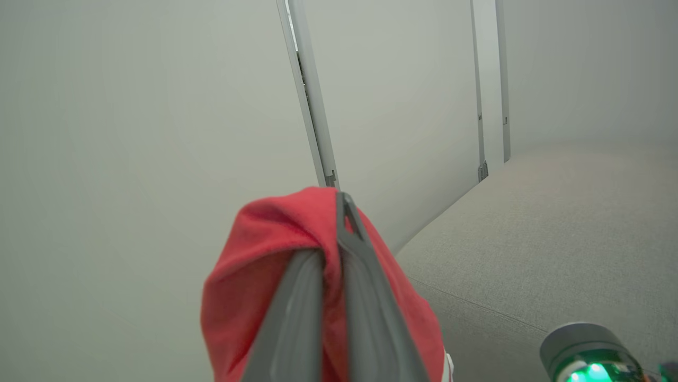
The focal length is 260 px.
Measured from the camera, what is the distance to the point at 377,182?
2.981ft

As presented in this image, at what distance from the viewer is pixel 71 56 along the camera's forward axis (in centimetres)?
38.2

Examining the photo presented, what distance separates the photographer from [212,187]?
54.7 centimetres

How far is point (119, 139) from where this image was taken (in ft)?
1.43

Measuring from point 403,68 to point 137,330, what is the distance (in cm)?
104.8

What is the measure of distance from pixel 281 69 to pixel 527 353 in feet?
2.33

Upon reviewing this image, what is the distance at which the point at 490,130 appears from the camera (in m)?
1.44

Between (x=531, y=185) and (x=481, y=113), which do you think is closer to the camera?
(x=531, y=185)

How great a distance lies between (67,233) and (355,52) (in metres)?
0.79

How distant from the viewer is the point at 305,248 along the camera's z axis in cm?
7.4

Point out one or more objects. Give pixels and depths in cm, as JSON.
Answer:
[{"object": "grey seat", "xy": [556, 233], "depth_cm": 47.6}, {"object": "red garment", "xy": [264, 255], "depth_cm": 7.8}]

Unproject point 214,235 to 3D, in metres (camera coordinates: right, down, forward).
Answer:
(-0.271, 0.115, 0.556)

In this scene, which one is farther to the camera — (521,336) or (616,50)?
(616,50)

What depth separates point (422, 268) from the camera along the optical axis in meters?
0.51

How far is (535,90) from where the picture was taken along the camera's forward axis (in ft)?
3.94

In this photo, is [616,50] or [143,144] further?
[616,50]

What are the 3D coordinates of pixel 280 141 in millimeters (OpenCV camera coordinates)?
(-147, -101, 646)

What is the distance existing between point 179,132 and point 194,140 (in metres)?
0.03
